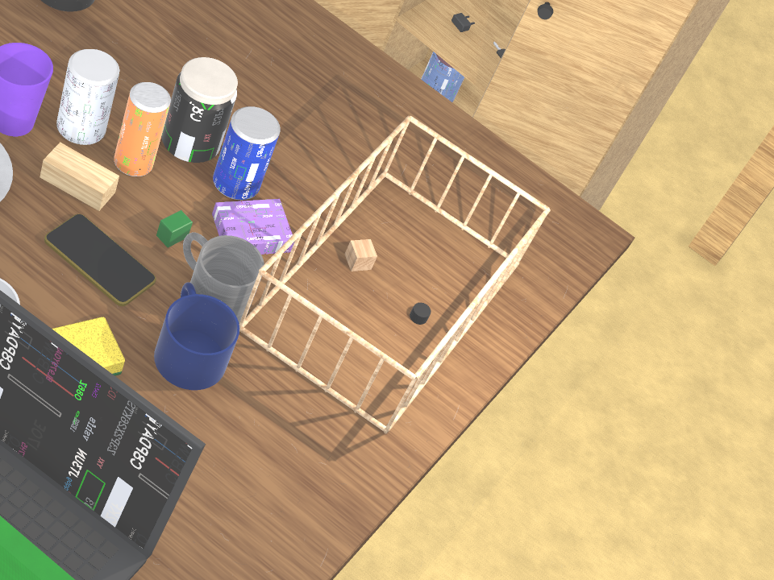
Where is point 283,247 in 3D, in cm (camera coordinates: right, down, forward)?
(-12.8, -5.2, 191.6)

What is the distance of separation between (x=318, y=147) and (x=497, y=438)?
81.8 cm

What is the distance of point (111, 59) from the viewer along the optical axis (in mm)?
2029

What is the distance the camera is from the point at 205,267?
1985 mm

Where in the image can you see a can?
[87, 96]

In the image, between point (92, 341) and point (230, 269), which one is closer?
point (92, 341)

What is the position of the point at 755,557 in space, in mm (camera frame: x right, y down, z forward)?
(668, 485, 2825)

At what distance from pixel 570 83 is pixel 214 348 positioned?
1096 millimetres

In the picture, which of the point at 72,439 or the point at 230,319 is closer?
the point at 72,439

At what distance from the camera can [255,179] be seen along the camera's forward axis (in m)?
2.08

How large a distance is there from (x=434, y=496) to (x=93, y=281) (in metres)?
0.95

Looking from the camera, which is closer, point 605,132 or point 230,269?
point 230,269

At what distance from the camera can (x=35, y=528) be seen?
1714 mm

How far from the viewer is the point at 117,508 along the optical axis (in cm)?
171.8

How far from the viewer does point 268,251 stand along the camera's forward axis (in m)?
2.06

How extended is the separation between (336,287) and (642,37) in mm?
901

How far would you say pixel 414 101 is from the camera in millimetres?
2334

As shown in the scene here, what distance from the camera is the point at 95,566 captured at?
170.7 cm
